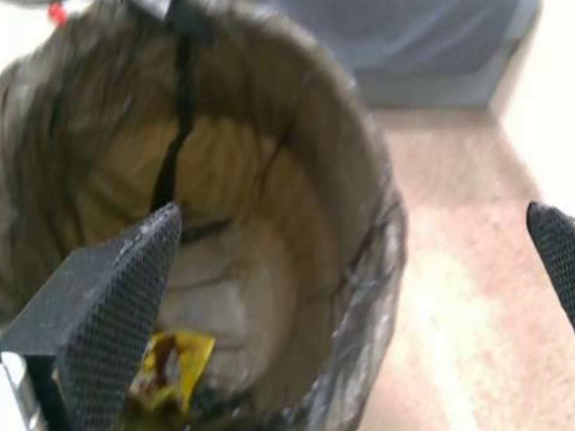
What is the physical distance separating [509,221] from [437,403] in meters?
0.397

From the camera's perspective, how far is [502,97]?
97.7 centimetres

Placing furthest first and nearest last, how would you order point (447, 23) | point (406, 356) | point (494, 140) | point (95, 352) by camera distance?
point (494, 140)
point (447, 23)
point (406, 356)
point (95, 352)

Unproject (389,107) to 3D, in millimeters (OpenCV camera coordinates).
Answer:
(251, -198, 941)

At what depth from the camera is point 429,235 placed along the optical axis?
0.747m

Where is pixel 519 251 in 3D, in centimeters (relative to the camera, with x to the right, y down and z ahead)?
(47.3, 5.5, 76.0)

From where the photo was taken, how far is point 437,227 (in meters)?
0.762

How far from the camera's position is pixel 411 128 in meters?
0.920

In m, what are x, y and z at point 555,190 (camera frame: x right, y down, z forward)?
(0.634, -0.044, 0.871)

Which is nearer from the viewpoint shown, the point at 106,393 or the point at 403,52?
the point at 106,393

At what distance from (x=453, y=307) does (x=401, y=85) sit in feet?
1.345

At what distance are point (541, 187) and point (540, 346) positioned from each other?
0.361 metres

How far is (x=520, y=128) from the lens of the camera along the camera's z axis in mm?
948

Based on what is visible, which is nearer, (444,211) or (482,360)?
(482,360)

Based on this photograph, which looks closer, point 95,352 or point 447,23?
point 95,352

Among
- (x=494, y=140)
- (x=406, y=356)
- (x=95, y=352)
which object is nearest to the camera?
(x=95, y=352)

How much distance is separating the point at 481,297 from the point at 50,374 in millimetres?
736

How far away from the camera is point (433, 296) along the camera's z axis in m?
0.670

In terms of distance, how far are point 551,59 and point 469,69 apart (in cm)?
19.3

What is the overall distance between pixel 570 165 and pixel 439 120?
301 millimetres

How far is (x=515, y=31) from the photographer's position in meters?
0.829

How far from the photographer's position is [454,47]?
80.9 cm

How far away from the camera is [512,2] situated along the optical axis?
0.785 metres
